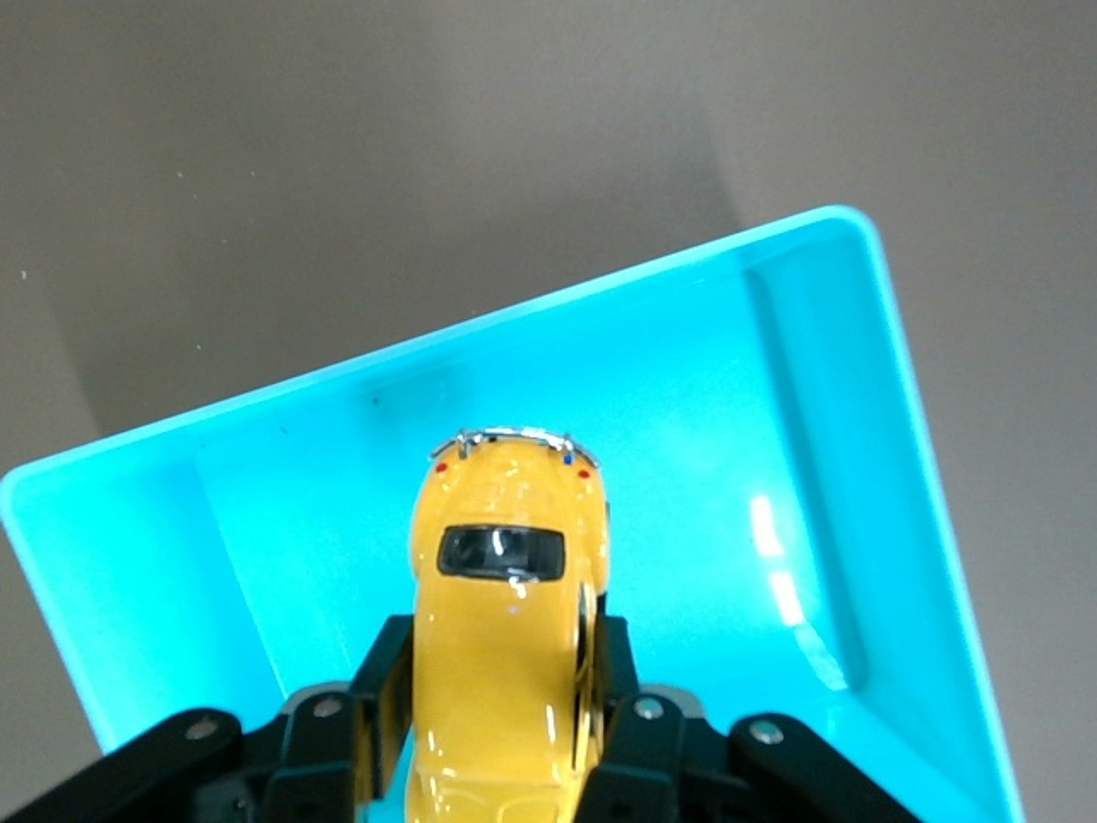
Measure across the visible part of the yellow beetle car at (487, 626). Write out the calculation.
True span ≈ 4.0 cm
Opposite edges: (413, 625), (597, 628)
Span in pixels = √((597 − 413)² + (628 − 625)²) = 184 px
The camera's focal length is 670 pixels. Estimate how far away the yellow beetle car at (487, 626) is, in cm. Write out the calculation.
Depth = focal length × true span / span in pixels = 670 × 4.0 / 184 = 14.6 cm
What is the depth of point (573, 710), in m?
0.141
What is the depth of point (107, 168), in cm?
31.7
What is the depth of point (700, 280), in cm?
30.9
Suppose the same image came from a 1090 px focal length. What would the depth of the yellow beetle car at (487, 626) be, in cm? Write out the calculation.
Depth = focal length × true span / span in pixels = 1090 × 4.0 / 184 = 23.7 cm
